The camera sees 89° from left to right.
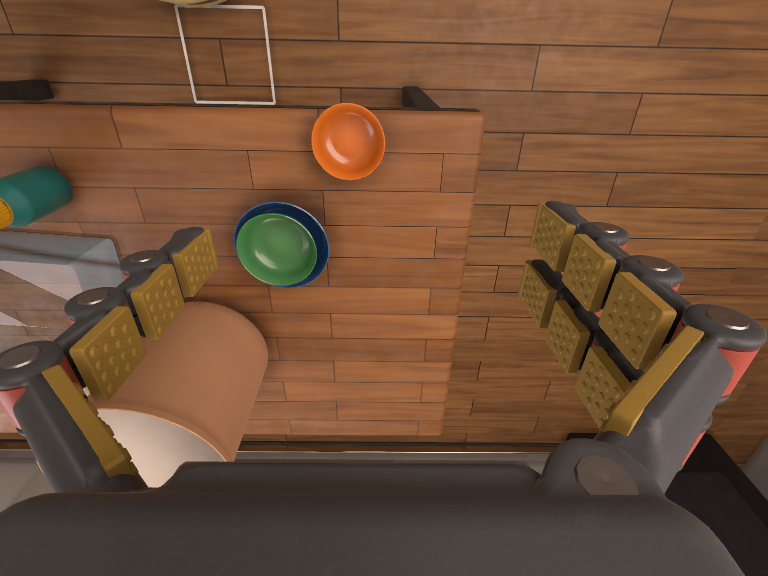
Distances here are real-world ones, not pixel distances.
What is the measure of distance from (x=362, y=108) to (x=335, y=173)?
0.098 metres

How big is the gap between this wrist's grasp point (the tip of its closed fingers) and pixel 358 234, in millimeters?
510

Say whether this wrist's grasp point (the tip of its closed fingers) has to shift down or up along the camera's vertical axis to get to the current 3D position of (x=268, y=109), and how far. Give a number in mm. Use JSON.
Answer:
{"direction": "up", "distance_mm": 244}

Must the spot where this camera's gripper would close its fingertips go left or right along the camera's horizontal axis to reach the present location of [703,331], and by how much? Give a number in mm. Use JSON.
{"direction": "right", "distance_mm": 74}

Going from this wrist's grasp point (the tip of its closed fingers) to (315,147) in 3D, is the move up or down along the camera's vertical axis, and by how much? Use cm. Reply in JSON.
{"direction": "up", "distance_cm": 18.4}

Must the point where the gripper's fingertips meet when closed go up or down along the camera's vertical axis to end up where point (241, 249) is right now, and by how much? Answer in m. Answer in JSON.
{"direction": "up", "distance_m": 0.046}

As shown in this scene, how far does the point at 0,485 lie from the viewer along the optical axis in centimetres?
204.9

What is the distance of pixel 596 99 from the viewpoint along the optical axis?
1.309 m

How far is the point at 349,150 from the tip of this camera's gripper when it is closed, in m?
0.468

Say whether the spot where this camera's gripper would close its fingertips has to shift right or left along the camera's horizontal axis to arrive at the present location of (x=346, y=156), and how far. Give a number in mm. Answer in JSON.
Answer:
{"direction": "left", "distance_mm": 52}

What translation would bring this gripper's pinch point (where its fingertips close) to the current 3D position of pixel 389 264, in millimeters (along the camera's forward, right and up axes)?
(533, 15, 25)

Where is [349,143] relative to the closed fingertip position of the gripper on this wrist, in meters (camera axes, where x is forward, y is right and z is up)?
(0.420, -0.047, 0.199)

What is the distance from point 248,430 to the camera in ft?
3.039

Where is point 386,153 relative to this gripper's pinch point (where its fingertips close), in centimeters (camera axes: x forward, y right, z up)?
(43.4, 0.9, 18.9)

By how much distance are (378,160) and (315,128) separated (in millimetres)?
98

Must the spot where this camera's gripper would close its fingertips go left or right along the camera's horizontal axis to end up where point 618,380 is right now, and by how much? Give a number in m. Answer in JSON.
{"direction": "right", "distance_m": 0.069}

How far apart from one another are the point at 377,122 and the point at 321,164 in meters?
0.099

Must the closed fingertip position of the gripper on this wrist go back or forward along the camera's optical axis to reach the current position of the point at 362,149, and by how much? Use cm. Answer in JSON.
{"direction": "forward", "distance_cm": 42.4}

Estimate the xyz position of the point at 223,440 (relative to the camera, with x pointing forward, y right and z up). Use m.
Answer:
(0.561, -0.229, -0.218)

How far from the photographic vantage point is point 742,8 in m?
1.183
